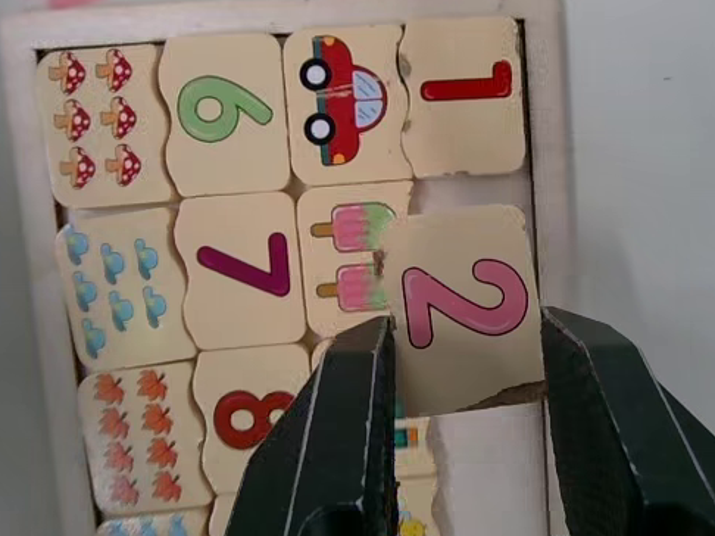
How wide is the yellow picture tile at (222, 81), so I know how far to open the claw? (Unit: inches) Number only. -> 1.0
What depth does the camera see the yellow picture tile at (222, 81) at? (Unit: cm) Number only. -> 12.8
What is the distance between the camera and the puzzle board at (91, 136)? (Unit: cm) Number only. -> 12.8
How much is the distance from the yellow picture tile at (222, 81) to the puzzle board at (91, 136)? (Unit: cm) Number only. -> 3.2
